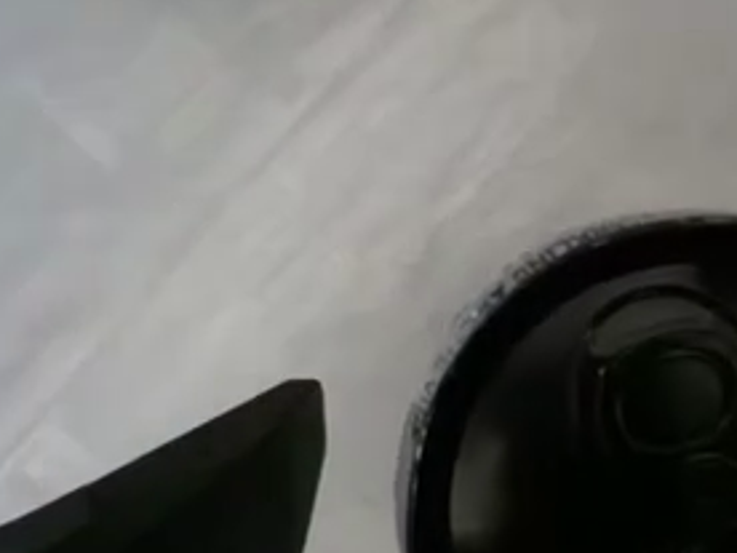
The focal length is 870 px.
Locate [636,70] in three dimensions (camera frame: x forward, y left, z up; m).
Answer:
(0.228, -0.074, 0.057)

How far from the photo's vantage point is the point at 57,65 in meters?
0.24

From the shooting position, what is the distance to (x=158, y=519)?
0.07 metres

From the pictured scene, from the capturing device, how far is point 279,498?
95 millimetres

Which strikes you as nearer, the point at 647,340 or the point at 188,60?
the point at 647,340

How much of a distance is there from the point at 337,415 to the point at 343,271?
0.04 m

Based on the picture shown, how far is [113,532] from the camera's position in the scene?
7.1 cm

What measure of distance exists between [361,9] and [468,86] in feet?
0.12

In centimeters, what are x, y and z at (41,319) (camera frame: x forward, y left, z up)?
(24.3, 8.3, -1.1)

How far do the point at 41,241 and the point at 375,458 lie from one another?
0.341 feet

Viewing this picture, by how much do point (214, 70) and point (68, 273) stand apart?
0.215ft

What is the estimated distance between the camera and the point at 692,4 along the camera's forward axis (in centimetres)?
22.6

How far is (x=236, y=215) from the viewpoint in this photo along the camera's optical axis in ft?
0.78

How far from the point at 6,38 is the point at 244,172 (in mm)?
70

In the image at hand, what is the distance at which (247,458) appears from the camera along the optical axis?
8.7 cm

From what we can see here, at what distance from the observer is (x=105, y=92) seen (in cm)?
24.1

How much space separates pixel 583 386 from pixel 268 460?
34mm

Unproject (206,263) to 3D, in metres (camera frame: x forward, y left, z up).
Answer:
(0.239, 0.041, 0.004)

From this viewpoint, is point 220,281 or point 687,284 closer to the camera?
point 687,284

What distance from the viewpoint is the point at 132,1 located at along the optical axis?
240 millimetres

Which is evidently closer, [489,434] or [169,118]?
[489,434]
